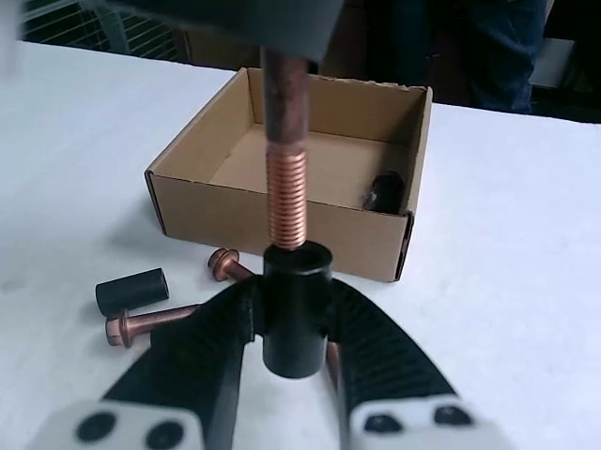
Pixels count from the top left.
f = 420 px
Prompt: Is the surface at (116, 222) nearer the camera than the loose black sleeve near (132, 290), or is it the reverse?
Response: loose black sleeve near (132, 290)

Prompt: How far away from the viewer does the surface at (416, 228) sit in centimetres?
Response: 28.1

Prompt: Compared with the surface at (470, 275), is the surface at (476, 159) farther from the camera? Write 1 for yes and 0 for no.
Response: 1

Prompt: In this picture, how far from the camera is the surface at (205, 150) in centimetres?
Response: 30.2

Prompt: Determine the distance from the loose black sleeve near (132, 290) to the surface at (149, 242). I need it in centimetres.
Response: 4.8

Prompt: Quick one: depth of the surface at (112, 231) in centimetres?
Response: 27.6

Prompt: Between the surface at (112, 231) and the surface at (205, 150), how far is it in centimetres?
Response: 8.3

